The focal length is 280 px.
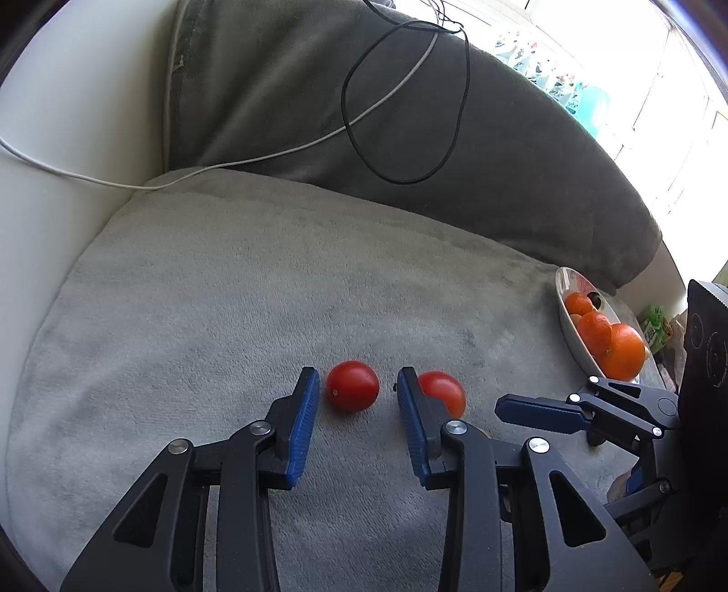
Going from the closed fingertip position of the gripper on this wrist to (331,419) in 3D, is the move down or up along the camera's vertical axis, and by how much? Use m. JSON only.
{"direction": "down", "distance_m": 0.021}

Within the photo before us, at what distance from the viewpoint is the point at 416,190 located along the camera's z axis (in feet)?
0.914

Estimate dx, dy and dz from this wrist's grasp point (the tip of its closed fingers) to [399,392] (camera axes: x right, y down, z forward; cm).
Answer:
(1.7, 0.2, -2.2)

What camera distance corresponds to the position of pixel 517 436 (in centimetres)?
14.7

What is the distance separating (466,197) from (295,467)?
30.7cm

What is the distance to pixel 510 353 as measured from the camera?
0.629 feet

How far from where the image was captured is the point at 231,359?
0.414ft

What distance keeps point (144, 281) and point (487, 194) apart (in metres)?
0.334

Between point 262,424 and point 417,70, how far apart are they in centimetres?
27.2

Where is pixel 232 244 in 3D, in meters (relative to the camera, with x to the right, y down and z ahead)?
(-0.085, -0.039, 0.173)

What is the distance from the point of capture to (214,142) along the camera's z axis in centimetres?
21.6

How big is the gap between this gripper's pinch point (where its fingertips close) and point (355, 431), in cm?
2.8

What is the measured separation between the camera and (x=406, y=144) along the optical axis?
0.237 metres

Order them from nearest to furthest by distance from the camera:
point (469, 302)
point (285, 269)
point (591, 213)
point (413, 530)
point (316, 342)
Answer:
point (413, 530) < point (316, 342) < point (285, 269) < point (469, 302) < point (591, 213)

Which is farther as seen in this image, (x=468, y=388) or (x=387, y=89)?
(x=387, y=89)

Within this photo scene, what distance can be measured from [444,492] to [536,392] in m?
0.114

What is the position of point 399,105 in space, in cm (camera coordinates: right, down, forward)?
(3.7, -17.8, 20.6)

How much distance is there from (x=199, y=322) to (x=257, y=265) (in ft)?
0.179

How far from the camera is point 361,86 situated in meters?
0.191

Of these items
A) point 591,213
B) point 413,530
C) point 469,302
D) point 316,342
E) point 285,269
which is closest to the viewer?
point 413,530

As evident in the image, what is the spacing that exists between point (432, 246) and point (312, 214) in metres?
0.109

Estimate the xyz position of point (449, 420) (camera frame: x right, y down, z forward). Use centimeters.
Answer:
(3.0, 3.8, 8.2)

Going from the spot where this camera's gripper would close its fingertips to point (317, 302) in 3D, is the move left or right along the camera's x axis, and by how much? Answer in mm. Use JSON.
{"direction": "left", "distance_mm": 24}

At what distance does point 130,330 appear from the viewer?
0.113 meters

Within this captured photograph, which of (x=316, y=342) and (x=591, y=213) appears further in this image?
(x=591, y=213)

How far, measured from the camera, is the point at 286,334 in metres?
0.146

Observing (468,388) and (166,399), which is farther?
(468,388)
